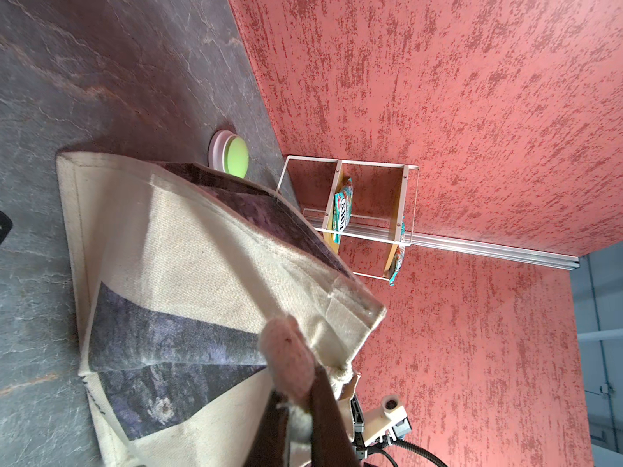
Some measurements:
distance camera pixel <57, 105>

215 mm

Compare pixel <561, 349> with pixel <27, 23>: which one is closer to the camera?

pixel <27, 23>

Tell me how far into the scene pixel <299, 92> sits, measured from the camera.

568 mm

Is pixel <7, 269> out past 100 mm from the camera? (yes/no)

yes

